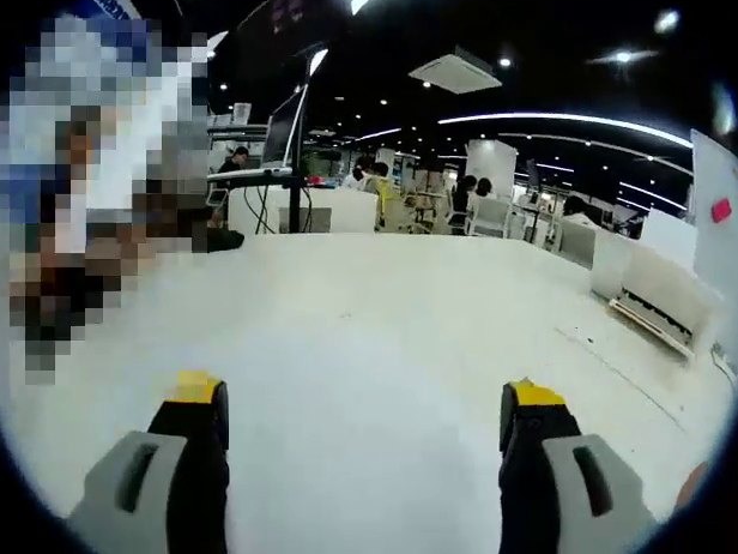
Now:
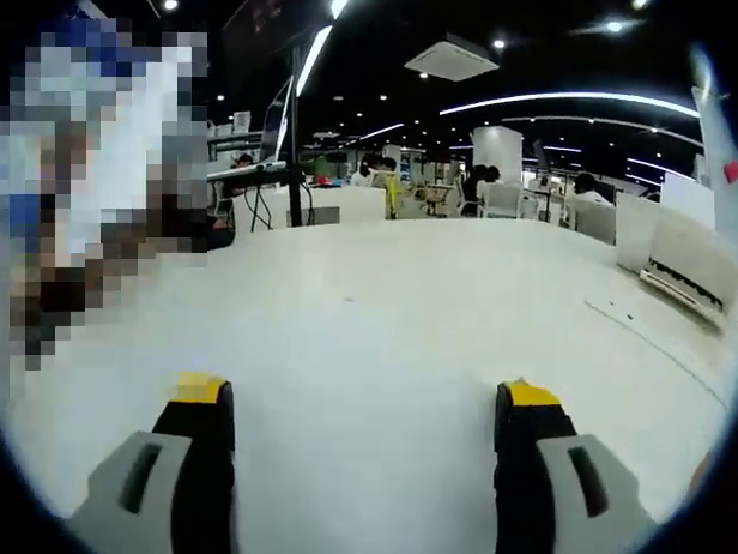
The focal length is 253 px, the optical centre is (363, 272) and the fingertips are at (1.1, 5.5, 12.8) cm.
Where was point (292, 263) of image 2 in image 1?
[293, 272]
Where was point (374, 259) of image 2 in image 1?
[375, 275]
